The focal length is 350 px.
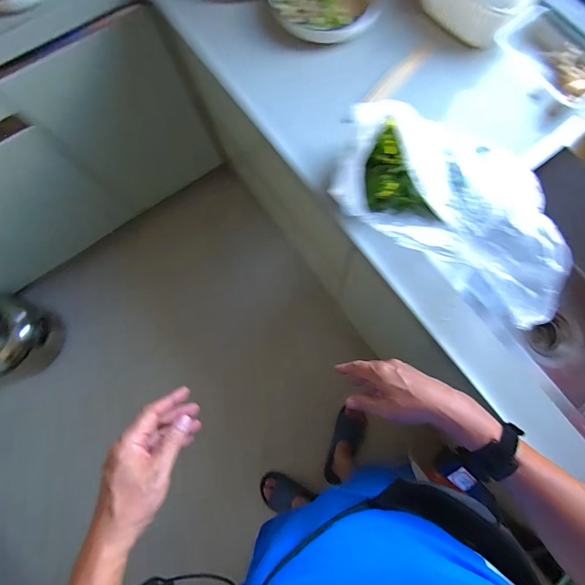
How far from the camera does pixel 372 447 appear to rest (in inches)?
47.39

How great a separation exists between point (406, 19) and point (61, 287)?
153.6 cm

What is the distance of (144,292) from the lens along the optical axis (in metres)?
1.690

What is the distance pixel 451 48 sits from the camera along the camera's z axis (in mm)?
719

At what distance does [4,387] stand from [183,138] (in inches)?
45.75

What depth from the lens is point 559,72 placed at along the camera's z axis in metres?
0.627

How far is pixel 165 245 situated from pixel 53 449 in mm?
910

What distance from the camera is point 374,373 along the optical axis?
459 millimetres

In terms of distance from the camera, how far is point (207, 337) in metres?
1.736

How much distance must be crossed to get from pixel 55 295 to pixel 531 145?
5.613 feet

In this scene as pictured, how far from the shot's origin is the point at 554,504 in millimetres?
340

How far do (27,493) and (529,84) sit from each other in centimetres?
201.6

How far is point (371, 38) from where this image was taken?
2.230 feet

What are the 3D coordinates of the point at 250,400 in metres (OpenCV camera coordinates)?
(-0.191, 0.513, 1.737)

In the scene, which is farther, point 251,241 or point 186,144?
point 251,241

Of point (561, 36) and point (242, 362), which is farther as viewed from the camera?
point (242, 362)

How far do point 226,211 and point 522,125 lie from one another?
4.120 ft

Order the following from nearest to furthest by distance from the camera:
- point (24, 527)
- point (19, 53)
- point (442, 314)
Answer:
point (442, 314) → point (19, 53) → point (24, 527)

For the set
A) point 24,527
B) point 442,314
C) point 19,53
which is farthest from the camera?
point 24,527

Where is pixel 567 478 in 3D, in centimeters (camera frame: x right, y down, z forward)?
(29.0, 19.6, 34.7)

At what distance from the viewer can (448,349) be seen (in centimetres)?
55.5

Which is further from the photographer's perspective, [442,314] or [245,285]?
[245,285]

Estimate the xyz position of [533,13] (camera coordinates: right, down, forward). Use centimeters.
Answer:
(49.7, -57.7, 64.1)
